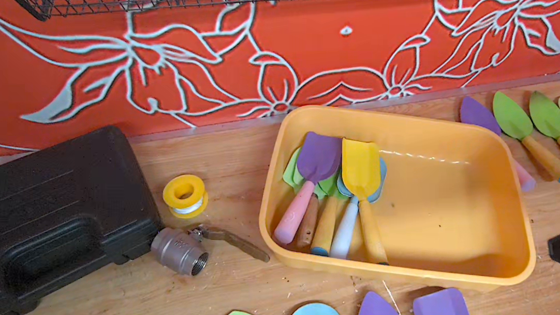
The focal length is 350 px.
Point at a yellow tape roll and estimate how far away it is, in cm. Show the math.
Pixel: (186, 199)
Edges: (178, 176), (192, 217)
Apparent span = sqrt((192 - 178)^2 + (217 - 176)^2) = 43 px
Real span ≈ 6.3 cm
Distance from the camera = focal length * real span / apparent span = 350 * 6.3 / 43 = 51.3 cm
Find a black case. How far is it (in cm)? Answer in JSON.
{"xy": [28, 225], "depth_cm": 41.6}
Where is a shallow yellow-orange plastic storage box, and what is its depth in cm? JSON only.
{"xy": [452, 218], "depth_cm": 54.1}
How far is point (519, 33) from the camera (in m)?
0.69
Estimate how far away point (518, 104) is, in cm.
69.7
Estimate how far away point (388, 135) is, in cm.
58.6
